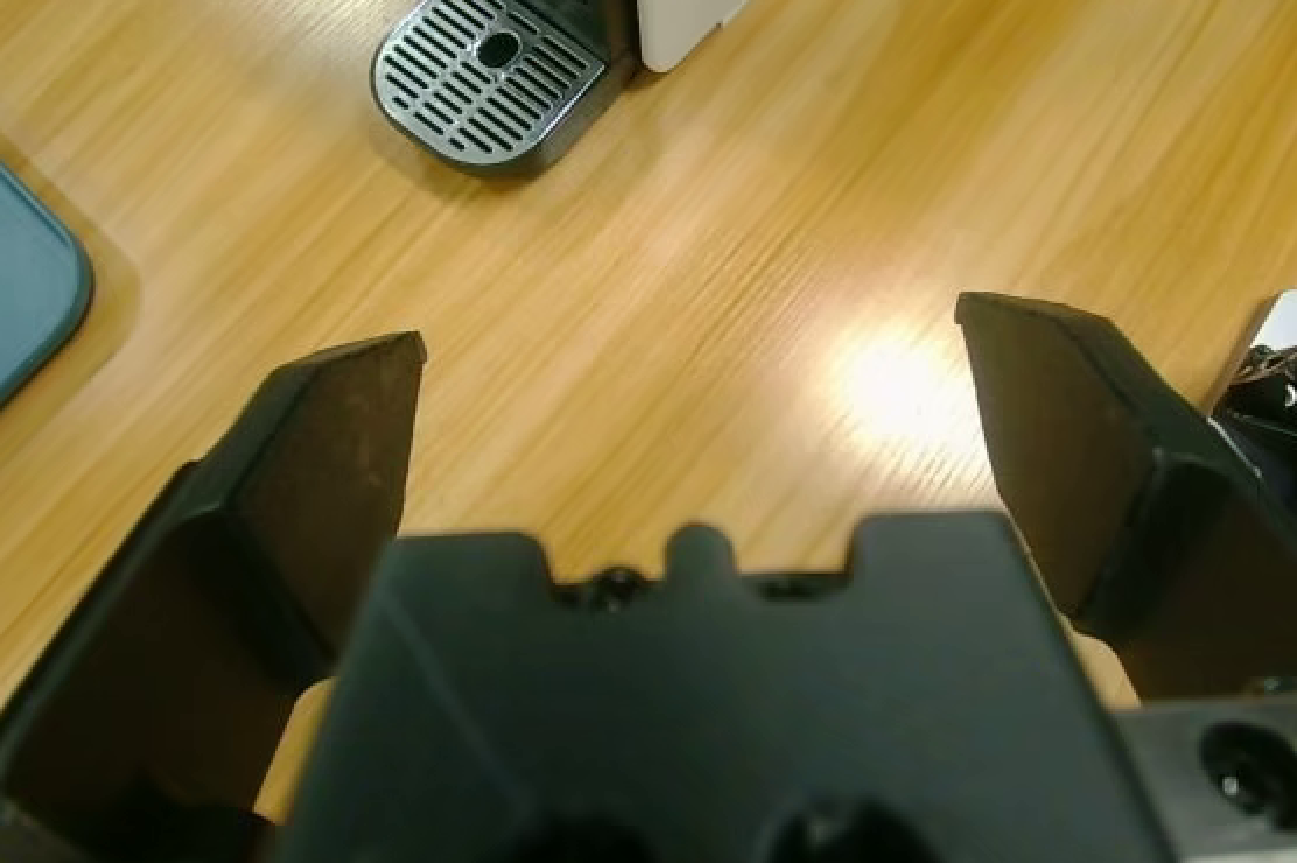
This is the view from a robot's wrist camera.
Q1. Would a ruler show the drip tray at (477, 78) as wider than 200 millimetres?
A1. no

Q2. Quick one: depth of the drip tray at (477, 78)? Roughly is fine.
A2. Approximately 29 centimetres.

